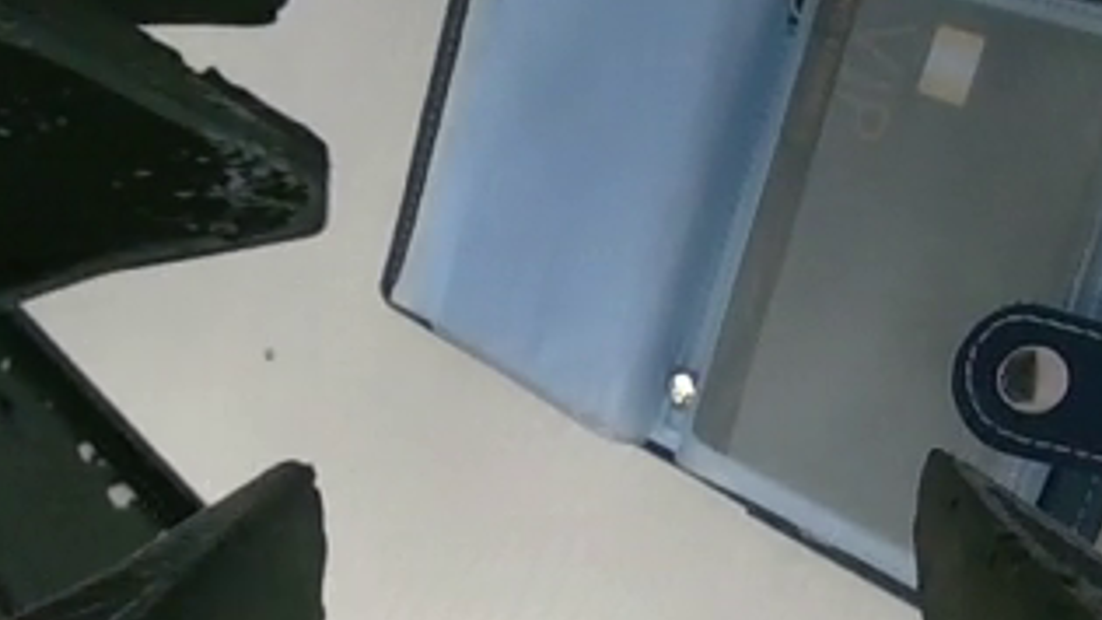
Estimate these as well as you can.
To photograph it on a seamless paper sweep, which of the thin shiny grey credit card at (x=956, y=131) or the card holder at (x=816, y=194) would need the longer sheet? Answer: the card holder
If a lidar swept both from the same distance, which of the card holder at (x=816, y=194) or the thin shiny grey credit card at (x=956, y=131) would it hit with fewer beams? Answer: the thin shiny grey credit card
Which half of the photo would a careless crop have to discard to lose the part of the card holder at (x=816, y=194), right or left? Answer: right
